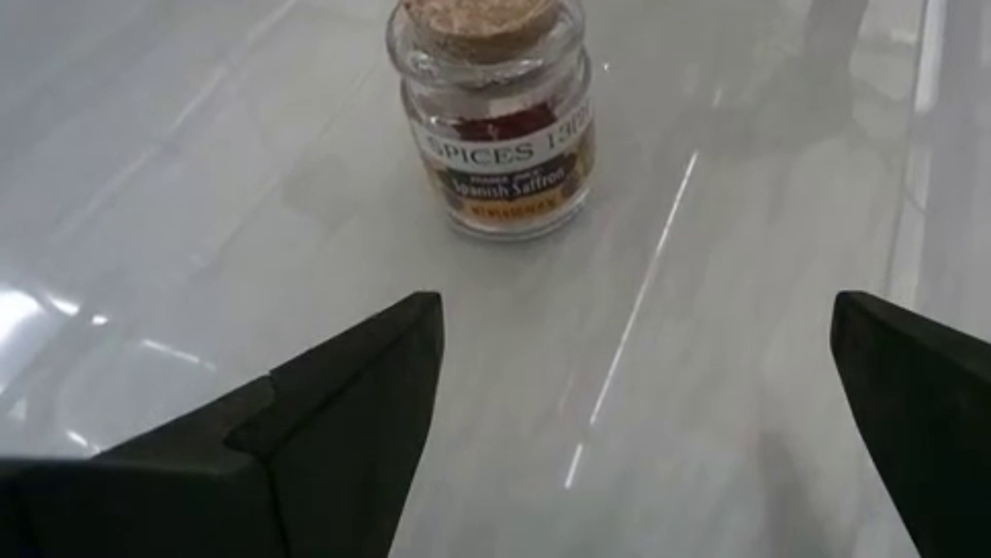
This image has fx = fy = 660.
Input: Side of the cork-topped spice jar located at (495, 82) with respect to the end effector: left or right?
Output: Left.
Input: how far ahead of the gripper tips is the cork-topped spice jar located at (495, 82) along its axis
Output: 24 mm.
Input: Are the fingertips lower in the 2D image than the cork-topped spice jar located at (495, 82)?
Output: Yes.
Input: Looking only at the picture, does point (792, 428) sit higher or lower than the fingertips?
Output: Lower.
